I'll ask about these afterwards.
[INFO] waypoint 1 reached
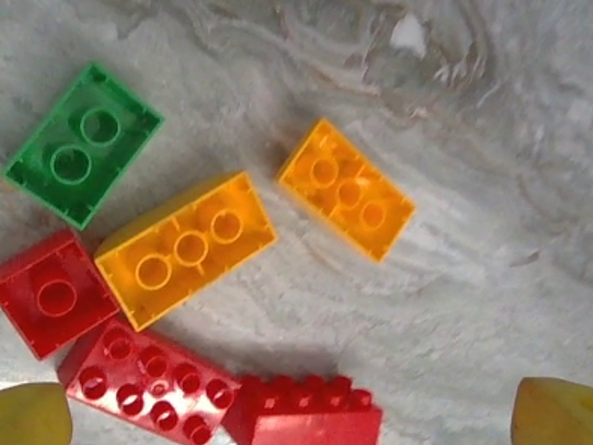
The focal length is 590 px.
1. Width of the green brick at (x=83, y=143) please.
It's about 3.1 cm across.
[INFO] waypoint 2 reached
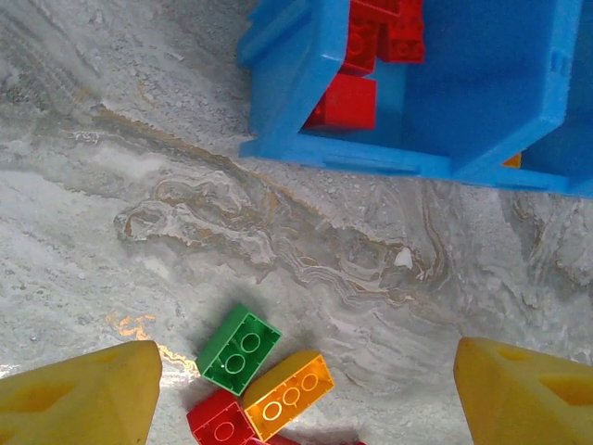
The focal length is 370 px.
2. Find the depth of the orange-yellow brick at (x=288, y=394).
Close to 25.7 cm.
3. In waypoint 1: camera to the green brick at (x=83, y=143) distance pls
The camera is 20.2 cm from the green brick at (x=83, y=143).
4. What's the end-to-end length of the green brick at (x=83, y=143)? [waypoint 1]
About 4.7 cm, I think.
